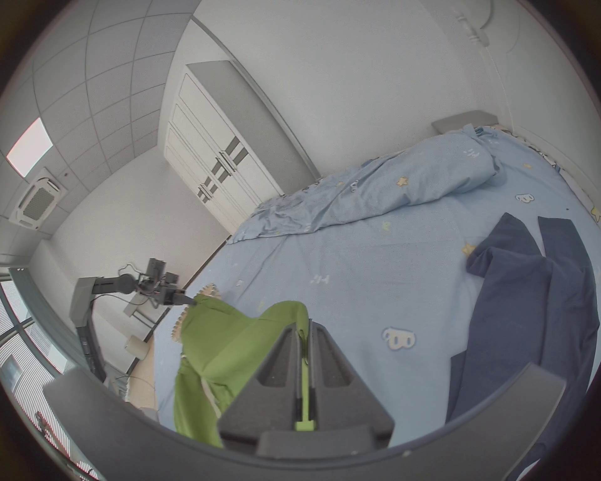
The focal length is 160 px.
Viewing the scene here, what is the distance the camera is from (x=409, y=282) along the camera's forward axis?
0.830 feet

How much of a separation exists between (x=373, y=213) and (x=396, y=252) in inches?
6.91

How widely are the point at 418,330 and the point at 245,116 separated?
1.658m

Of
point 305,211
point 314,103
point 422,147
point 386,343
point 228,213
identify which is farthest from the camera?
point 228,213

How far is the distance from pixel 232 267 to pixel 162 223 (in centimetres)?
241.2

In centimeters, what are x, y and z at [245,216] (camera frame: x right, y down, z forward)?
(-66.7, -29.6, 192.5)

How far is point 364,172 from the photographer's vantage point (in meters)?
0.559

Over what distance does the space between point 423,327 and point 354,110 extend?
57.11 inches

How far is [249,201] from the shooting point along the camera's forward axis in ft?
5.465

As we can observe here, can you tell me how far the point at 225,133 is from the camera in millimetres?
1142

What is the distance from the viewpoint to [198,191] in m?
2.029

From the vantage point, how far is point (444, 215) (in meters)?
0.296

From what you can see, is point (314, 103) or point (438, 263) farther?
point (314, 103)

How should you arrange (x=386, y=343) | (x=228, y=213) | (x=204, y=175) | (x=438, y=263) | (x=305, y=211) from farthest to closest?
(x=228, y=213), (x=204, y=175), (x=305, y=211), (x=438, y=263), (x=386, y=343)

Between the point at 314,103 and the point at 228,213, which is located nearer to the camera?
the point at 314,103

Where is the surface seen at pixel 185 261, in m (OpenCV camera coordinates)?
(-2.059, 0.361, 2.550)

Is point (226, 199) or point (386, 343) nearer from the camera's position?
point (386, 343)

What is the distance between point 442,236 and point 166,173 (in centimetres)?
339.5

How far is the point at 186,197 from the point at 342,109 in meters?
2.752

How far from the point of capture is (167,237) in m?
2.288

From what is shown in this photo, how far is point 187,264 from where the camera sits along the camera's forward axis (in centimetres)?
258.1

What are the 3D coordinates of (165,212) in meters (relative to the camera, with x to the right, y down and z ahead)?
(-2.267, -0.475, 2.231)

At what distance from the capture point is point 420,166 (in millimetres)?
374
